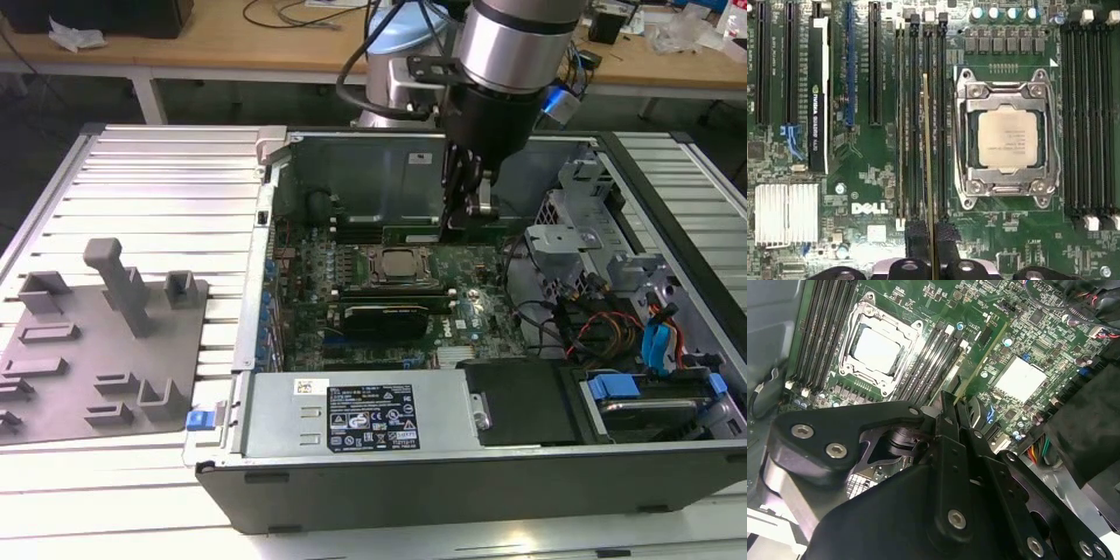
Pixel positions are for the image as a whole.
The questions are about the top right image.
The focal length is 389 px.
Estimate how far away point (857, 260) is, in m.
0.28
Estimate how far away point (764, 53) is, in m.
0.28
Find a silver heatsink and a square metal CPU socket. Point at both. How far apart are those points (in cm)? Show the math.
Silver heatsink: pixel (787, 213), depth ≈ 27.1 cm
Square metal CPU socket: pixel (1003, 138), depth ≈ 28.0 cm
Difference in the image plane ≈ 16.2 cm
Depth difference = 28.0 − 27.1 = 0.9 cm
Total distance = √(difference in the image plane² + depth difference²) = √(16.2² + 0.9²) = 16.2 cm
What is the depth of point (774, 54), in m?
0.28
